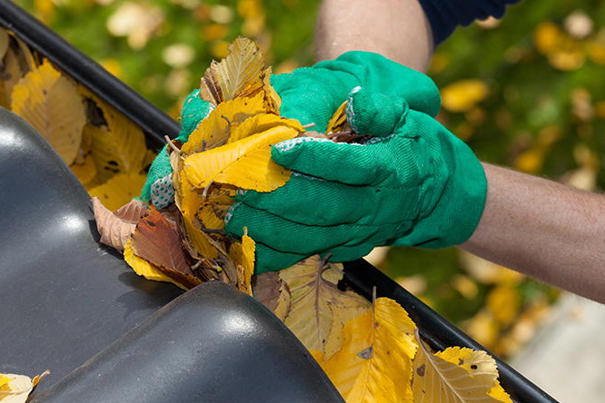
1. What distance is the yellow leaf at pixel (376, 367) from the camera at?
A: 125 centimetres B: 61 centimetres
B
